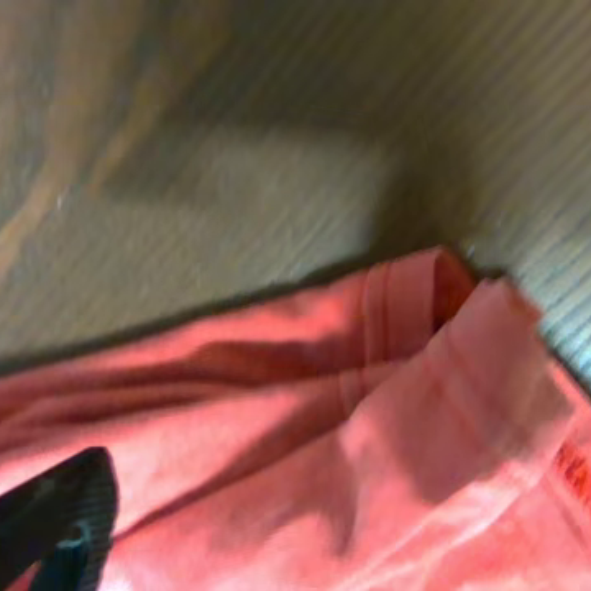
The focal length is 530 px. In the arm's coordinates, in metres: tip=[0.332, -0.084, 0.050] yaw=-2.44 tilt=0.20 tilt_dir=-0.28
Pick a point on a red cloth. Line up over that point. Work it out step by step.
Red cloth: pixel (375, 370)
Spot straight below the gripper: (388, 364)
Gap right in the image ~ -0.004 m
Gap up in the image ~ -0.002 m
Image right, in the arm's axes = (cos(yaw), sin(yaw)) = (cos(-2.44), sin(-2.44)) = (-0.764, -0.645)
Image up, in the arm's axes = (-sin(yaw), cos(yaw)) = (0.645, -0.764)
Move = gap right * image right + gap up * image up = -0.004 * (-0.764, -0.645) + (-0.002) * (0.645, -0.764) = (0.002, 0.004) m
New position = tip + move = (0.332, -0.084) + (0.002, 0.004) = (0.334, -0.080) m
Length of the move = sqrt(0.002**2 + 0.004**2) = 0.004 m
Already lined up (within 0.02 m)? 0.004 < 0.02, so yes
